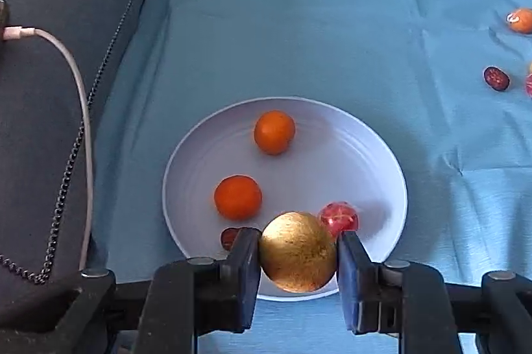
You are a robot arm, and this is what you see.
Suppose a calibration error shifted a marker from the red sweet-like ball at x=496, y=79 to the small round fruit at x=237, y=196. In which direction is the shift, right or left?
left

If image x increased to the left instead, would the x of the red sweet-like ball minus the x of the small round fruit at x=237, y=196 be negative or positive?
negative

